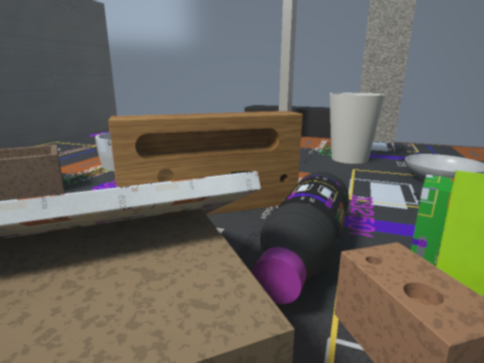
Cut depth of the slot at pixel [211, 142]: 2.7 cm
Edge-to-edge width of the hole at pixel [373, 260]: 0.8 cm
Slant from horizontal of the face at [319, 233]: 52 deg
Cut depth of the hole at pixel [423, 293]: 0.9 cm
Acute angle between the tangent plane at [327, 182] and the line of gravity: 71 deg
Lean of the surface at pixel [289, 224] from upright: 65 deg
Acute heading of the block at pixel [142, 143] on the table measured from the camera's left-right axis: 17 deg
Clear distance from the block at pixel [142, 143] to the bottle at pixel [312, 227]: 3.2 cm
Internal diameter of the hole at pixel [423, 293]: 1.7 cm
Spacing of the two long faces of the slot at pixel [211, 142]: 2.5 cm
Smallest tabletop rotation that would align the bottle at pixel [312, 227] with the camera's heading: 23 deg
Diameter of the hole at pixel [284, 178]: 1.0 cm
